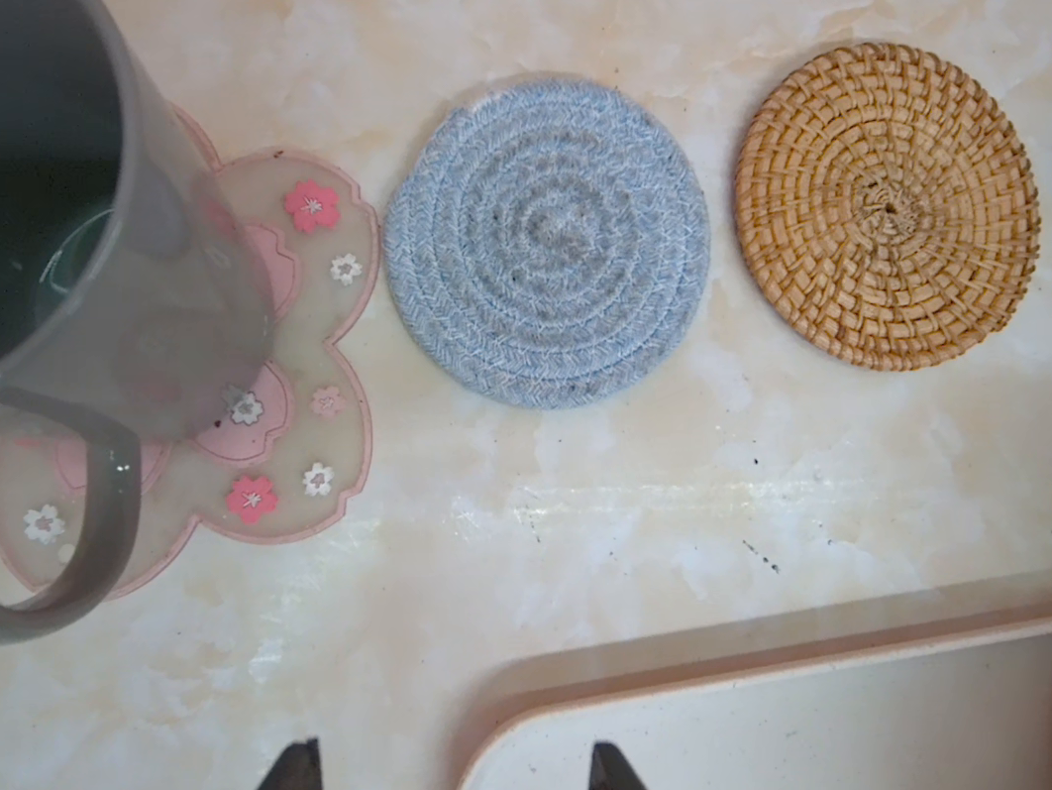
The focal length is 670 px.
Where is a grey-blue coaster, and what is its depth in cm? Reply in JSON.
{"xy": [549, 230], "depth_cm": 22.0}
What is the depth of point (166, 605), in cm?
20.7
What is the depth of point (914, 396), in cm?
22.6
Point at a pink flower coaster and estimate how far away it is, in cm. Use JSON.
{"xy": [264, 478], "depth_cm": 21.1}
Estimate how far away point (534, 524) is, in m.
0.215
